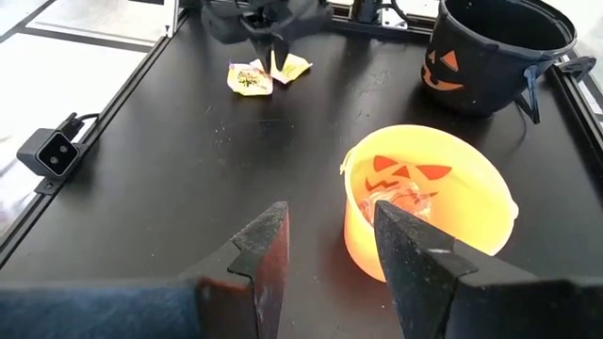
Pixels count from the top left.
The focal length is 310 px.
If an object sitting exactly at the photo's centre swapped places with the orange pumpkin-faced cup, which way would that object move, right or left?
right
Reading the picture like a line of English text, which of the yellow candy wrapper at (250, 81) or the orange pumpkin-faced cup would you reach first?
the yellow candy wrapper
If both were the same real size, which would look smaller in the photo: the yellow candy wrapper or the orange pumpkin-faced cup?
the yellow candy wrapper
